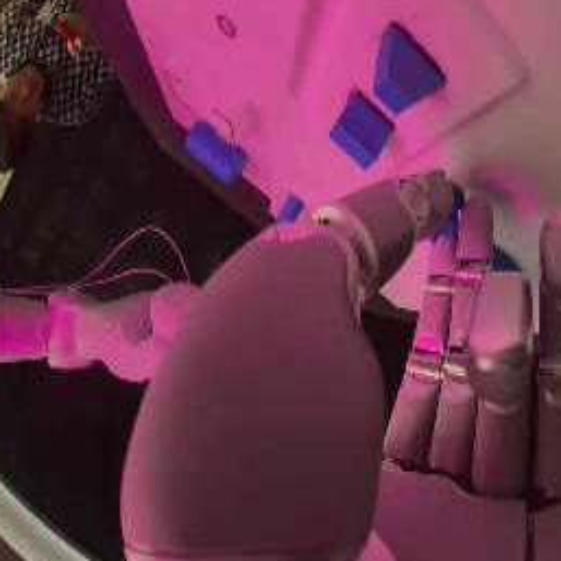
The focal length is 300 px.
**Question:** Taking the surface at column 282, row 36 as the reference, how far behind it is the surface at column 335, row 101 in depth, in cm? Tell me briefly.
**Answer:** Roughly 2.0 cm.

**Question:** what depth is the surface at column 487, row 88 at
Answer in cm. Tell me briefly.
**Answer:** I'd say 6.8 cm.

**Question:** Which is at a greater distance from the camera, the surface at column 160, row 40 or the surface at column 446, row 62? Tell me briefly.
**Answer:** The surface at column 160, row 40 is farther.

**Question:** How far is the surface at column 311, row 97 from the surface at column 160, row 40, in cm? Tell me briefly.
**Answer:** That's roughly 14.2 cm.

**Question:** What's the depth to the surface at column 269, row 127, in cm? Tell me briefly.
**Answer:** Close to 21.2 cm.

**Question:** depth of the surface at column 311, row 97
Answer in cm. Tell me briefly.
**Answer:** The surface at column 311, row 97 sits about 14.7 cm away.

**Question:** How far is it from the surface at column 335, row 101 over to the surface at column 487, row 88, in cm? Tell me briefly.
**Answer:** 7.9 cm or so.

